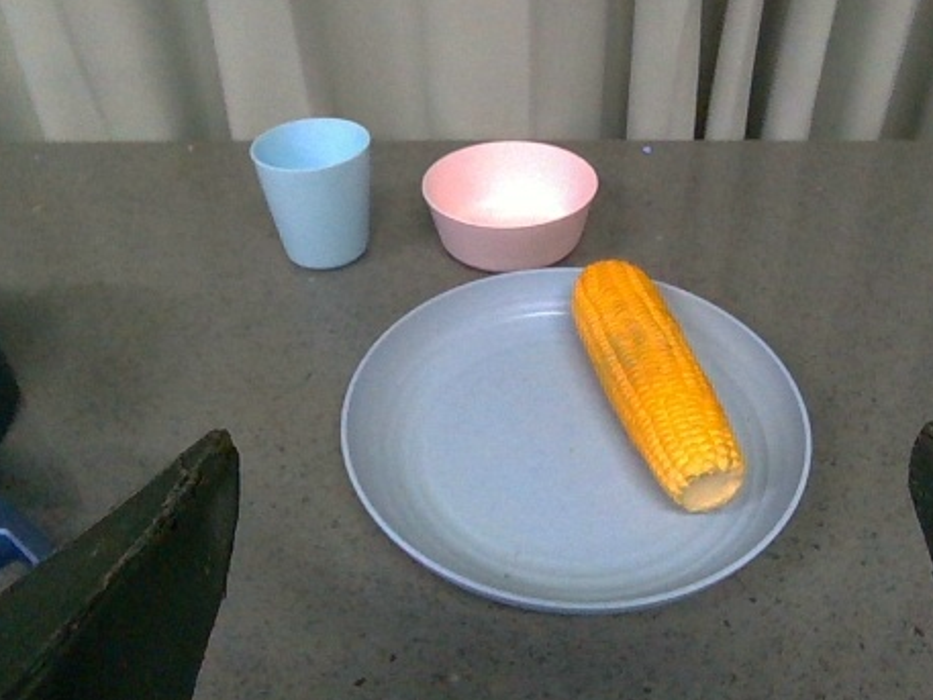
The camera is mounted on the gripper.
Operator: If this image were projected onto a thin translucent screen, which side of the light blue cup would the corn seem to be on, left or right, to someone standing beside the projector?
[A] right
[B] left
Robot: A
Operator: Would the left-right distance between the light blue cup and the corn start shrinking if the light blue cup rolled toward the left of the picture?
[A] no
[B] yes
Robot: A
